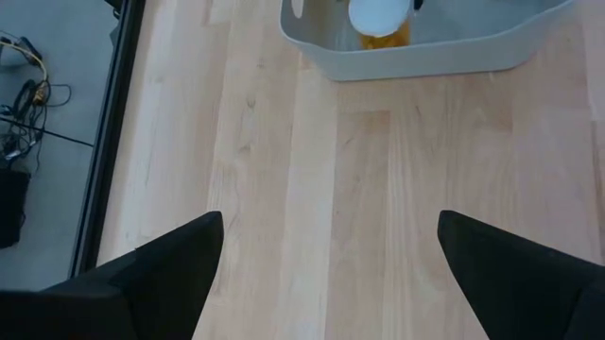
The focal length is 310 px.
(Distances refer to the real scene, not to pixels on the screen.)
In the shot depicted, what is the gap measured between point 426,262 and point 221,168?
21.9 centimetres

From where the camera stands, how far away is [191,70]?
0.374 meters

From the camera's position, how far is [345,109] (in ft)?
0.947

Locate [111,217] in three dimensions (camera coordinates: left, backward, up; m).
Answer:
(0.242, -0.379, -0.056)

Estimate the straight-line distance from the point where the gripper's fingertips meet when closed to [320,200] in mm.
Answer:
172

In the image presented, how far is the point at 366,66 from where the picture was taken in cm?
25.4

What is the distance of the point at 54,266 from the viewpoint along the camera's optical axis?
5.609 ft

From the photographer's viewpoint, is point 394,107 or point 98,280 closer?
point 98,280

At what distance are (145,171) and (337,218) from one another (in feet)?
0.820

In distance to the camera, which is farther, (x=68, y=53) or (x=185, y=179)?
(x=68, y=53)

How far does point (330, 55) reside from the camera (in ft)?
0.793

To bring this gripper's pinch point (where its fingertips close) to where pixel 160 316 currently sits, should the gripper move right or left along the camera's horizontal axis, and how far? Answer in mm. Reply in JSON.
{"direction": "left", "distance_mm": 43}

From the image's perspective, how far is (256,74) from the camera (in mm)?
336

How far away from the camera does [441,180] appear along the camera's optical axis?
0.246 meters

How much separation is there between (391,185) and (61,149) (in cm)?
228.1

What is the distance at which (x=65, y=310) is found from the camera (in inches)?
1.79

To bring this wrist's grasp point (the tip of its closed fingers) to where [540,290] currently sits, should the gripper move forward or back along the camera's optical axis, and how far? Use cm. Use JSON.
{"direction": "back", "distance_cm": 4.3}

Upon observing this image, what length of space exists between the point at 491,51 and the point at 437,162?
0.089m

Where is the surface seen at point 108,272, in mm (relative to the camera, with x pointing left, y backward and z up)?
(42, -64, -21)

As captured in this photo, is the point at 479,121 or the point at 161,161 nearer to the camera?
the point at 479,121

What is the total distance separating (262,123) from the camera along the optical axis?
321 millimetres

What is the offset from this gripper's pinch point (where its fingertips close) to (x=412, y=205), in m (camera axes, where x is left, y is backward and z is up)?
(-0.078, -0.141, -0.008)

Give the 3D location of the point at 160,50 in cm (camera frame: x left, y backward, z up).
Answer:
(19.2, -40.3, 16.2)

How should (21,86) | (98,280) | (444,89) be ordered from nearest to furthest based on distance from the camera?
1. (98,280)
2. (444,89)
3. (21,86)

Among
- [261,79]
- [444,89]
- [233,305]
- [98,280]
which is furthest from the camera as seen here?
[261,79]

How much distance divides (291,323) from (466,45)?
10.26 inches

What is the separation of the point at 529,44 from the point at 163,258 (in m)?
0.258
